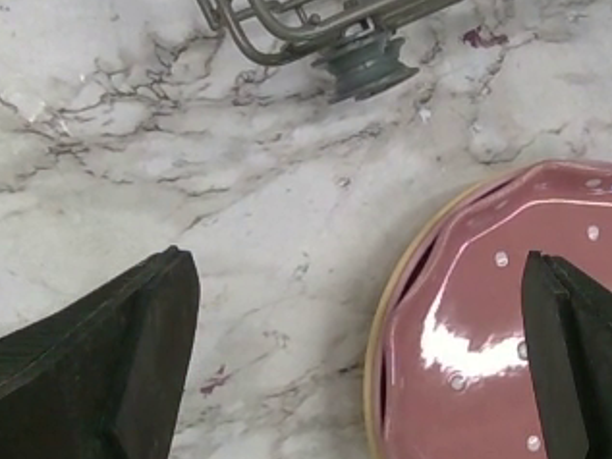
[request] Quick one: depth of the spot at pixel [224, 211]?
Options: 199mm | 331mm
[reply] 331mm
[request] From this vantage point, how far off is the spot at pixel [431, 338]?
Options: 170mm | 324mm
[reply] 324mm
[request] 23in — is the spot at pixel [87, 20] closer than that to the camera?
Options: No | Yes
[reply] Yes
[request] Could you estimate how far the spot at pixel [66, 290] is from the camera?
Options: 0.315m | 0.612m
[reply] 0.315m
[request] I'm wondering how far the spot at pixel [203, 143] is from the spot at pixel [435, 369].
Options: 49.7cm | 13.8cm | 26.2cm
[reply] 13.8cm
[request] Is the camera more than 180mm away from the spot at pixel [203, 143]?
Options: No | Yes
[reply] Yes
